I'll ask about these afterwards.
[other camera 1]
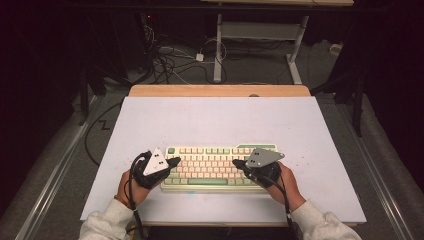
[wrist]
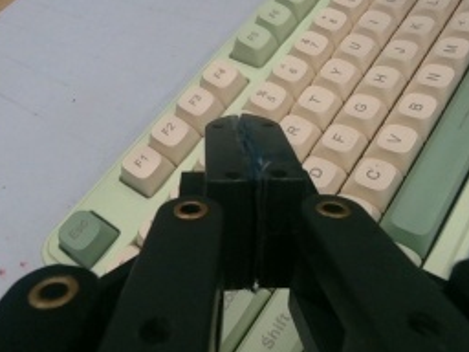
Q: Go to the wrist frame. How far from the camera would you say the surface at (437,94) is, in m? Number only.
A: 0.169
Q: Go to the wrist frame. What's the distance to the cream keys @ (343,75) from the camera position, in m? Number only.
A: 0.181
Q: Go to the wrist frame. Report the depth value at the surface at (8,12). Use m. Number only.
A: 0.351
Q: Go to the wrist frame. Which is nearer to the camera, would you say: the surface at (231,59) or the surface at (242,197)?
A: surface at (242,197)
